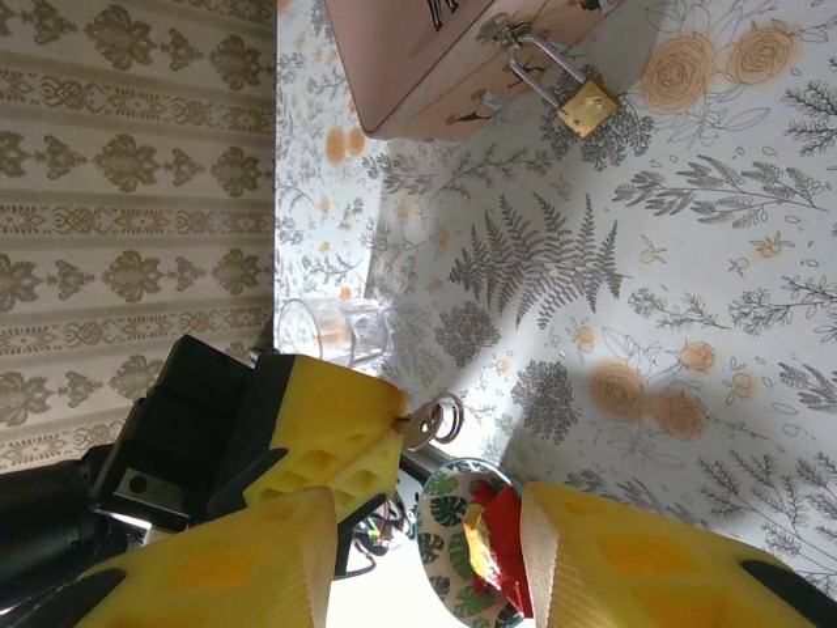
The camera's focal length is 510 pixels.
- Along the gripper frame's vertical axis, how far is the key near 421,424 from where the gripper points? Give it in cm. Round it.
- down by 4 cm
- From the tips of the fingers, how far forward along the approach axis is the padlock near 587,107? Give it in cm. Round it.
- approx. 26 cm
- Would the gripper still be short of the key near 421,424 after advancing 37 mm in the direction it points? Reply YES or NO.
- YES
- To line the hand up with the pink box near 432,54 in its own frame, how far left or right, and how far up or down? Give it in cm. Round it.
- right by 1 cm, up by 8 cm
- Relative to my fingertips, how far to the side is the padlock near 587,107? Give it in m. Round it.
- right by 0.10 m
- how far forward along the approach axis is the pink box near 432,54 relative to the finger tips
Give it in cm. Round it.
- approx. 28 cm
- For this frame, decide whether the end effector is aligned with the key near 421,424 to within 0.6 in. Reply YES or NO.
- NO
